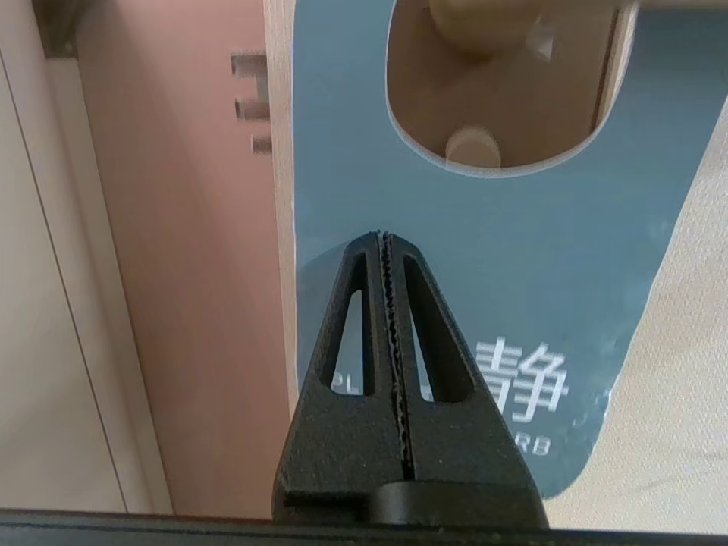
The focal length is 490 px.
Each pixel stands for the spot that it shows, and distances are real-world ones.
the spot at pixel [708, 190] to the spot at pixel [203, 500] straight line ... 72.4 centimetres
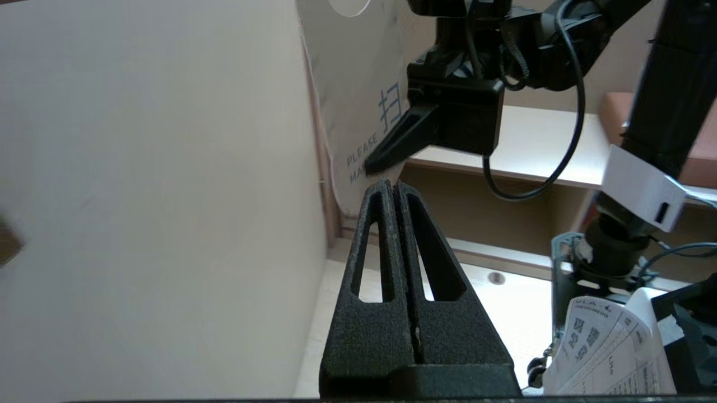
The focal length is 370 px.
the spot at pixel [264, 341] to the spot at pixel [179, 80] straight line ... 55.0 centimetres
